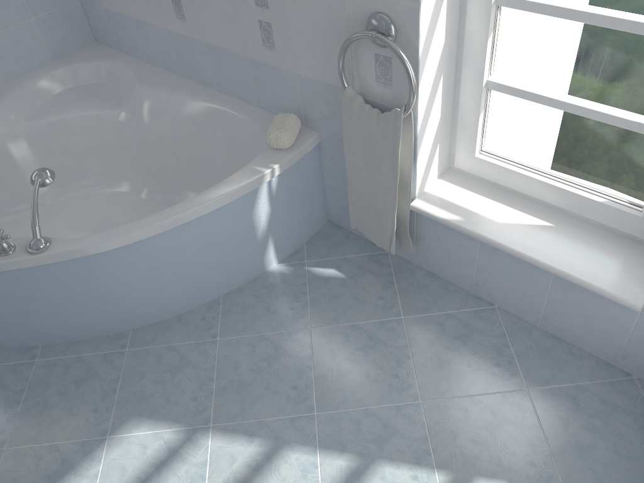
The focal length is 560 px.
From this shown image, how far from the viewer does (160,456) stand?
1708 millimetres

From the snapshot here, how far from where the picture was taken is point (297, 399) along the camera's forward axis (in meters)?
1.80

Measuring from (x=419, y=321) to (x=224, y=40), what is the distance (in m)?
1.29

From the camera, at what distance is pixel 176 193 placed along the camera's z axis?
2557 mm

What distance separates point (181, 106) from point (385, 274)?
1.14 meters

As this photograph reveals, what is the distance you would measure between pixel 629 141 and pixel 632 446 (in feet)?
2.82

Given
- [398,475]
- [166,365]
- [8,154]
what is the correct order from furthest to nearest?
[8,154]
[166,365]
[398,475]

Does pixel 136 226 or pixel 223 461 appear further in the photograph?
pixel 136 226

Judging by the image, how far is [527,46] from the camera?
5.10 feet

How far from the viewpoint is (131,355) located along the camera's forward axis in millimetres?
1993

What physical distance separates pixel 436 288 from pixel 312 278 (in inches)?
18.5

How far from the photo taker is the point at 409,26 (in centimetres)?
153

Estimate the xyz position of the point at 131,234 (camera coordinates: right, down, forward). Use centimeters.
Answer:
(-61, -2, 178)

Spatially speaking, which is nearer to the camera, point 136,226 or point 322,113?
point 136,226

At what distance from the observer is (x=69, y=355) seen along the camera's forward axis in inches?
79.5

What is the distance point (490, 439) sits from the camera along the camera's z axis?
1.64 m

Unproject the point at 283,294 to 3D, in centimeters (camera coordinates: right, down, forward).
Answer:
(-15, 20, 212)

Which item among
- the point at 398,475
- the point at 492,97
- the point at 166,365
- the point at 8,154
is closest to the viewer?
the point at 398,475

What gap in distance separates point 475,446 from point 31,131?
228cm

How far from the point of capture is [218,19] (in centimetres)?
209

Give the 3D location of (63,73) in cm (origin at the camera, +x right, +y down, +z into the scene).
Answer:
(-126, -82, 272)

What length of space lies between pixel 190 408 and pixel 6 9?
6.57ft

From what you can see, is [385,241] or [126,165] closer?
[385,241]
